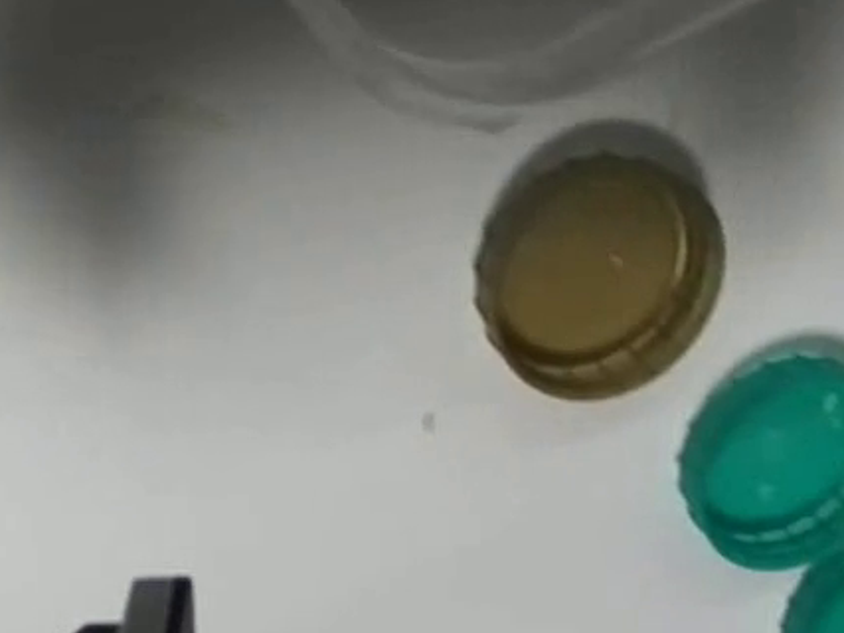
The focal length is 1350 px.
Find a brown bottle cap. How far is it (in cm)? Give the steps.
Position in the image: (599, 273)
Edges: (504, 361), (692, 173)
Span in the image = √((692 − 504)² + (361 − 173)²) = 266 px
Actual span ≈ 4.3 cm
Distance from the camera = focal length × actual span ÷ span in the image = 1350 × 4.3 ÷ 266 = 21.8 cm
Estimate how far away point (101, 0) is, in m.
0.187
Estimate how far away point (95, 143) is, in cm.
19.6
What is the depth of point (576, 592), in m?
0.254
